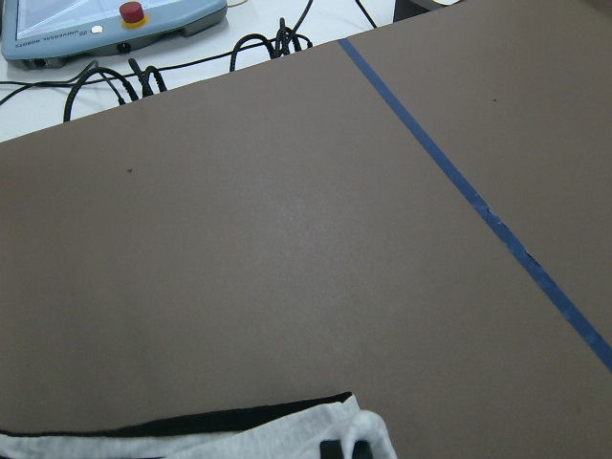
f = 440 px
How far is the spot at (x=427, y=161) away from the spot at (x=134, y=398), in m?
0.248 m

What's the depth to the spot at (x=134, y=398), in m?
0.238 m

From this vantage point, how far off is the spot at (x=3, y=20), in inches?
23.9 in

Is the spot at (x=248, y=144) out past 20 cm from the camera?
yes

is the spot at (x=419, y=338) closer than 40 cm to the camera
yes

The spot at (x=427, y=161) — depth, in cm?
32.8 cm

